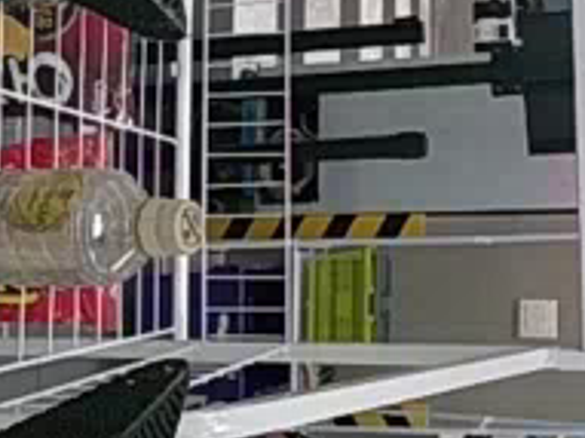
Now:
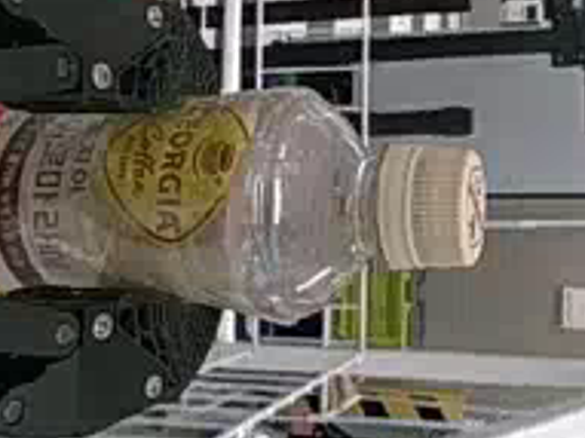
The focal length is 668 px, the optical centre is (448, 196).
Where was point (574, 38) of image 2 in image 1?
[512, 70]
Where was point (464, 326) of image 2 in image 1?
[428, 337]
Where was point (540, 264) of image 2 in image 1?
[499, 278]
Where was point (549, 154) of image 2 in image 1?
[505, 174]
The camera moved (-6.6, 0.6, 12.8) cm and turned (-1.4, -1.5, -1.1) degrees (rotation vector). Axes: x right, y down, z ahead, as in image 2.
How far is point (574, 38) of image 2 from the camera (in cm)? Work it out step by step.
Match in image 1: (512, 70)
Lens distortion: small
With the camera's turn undone = (512, 70) rotated by (1.4, 1.5, 1.1) degrees = (533, 54)
Shift in x = 533 - 574 = -41 px
Pixels from centre = 533 - 448 = 85 px
Depth = (focal length · move right - pixels from centre · move ahead) / shift = (668 · (-6.6) - 85 · 12.8) / (-41) = (-4408.8 - 1088) / (-41) = -5496.8 / (-41) = 134.1 cm
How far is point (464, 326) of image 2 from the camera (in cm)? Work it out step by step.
Match in image 1: (428, 337)
Lens distortion: small
With the camera's turn undone = (428, 337) rotated by (1.4, 1.5, 1.1) degrees = (443, 320)
Shift in x = 443 - 464 = -21 px
Pixels from centre = 443 - 448 = -5 px
Depth = (focal length · move right - pixels from centre · move ahead) / shift = (668 · (-6.6) - (-5) · 12.8) / (-21) = (-4408.8 - (-64)) / (-21) = -4344.8 / (-21) = 206.9 cm
